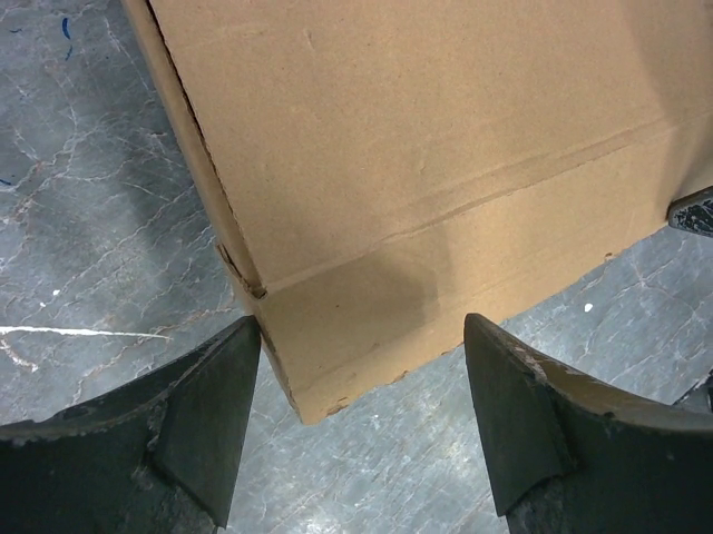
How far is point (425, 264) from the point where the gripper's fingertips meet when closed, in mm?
31

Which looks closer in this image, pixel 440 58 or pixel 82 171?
pixel 440 58

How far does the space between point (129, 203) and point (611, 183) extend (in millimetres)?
204

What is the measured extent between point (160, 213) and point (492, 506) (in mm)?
304

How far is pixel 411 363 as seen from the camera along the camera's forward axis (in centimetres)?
16.5

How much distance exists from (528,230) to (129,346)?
0.595 feet

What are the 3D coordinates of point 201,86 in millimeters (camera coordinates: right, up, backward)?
(-43, 48, -114)

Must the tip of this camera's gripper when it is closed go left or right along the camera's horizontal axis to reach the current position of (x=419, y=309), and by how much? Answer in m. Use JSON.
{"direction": "right", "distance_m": 0.023}

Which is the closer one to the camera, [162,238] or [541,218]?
[541,218]

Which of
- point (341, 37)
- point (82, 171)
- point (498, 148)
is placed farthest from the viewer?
point (82, 171)

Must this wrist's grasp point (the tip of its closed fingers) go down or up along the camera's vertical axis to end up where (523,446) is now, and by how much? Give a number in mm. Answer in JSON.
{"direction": "down", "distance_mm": 19}

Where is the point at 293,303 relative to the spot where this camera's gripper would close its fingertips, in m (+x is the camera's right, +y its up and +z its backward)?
(-0.019, 0.008, 0.013)

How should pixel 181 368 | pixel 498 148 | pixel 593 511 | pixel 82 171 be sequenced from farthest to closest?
pixel 82 171, pixel 498 148, pixel 181 368, pixel 593 511

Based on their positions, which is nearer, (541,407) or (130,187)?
(541,407)

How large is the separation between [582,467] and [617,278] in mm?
295

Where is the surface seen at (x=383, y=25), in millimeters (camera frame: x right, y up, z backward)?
(6, 75, -133)

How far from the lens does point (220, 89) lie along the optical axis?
116 mm

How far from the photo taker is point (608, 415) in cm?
6.5

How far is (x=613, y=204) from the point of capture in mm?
186

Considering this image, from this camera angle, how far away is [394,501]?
0.282 m

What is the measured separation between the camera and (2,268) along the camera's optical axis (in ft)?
0.567

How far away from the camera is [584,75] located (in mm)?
168

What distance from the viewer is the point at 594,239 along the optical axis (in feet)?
0.619

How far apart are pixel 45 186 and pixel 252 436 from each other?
0.153 m

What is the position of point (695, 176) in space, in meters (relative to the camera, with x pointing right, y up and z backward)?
(0.161, 0.044, -0.208)

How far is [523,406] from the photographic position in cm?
9.1

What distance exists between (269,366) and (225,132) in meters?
0.141
